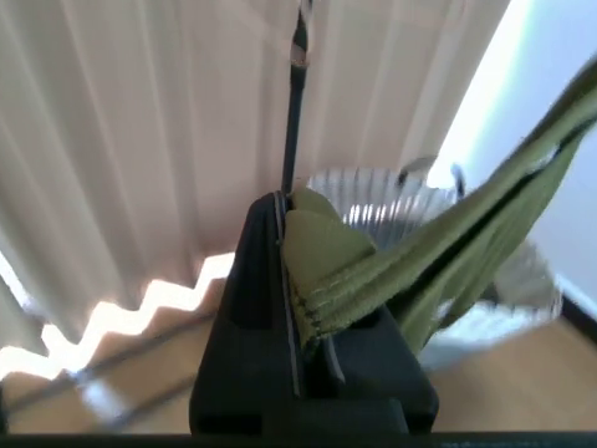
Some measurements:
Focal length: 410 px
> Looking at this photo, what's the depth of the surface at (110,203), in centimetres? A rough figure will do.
86 centimetres
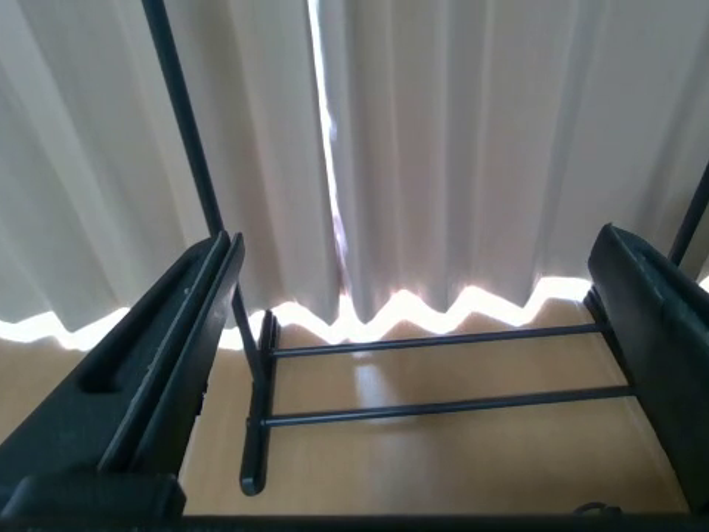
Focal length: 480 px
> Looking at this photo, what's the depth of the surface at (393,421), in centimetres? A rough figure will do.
93 centimetres
